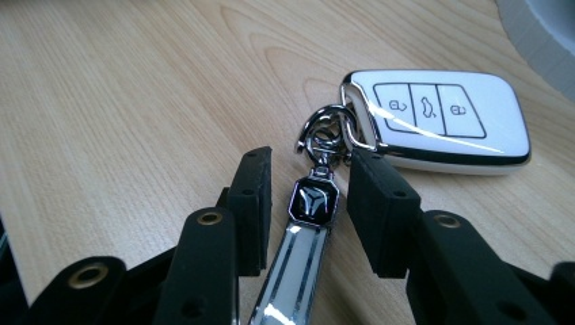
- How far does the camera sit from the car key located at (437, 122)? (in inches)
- Around 4.1 inches.
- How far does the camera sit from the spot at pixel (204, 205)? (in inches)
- Around 4.5 inches.
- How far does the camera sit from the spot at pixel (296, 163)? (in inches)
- Around 4.6 inches.
